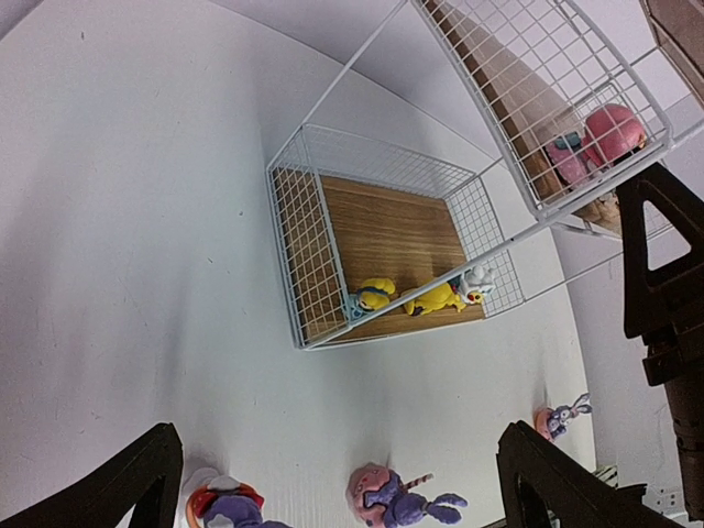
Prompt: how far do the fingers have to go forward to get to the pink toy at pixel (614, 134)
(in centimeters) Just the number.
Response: 9.8

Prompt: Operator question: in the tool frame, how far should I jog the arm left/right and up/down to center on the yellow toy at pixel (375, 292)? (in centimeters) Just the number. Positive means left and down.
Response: [-2.9, 8.1]

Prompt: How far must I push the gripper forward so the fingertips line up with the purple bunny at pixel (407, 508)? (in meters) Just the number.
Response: 0.088

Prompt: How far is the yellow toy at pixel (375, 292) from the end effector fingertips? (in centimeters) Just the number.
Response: 24.0

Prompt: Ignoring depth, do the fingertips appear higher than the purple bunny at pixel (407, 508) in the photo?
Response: yes

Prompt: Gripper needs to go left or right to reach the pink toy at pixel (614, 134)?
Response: right

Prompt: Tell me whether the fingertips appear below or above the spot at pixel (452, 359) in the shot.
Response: below

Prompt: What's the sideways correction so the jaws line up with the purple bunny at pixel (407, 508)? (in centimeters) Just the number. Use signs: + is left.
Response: -5.6

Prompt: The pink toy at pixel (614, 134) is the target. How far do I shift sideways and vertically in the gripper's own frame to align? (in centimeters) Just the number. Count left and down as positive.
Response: [-13.7, -8.1]

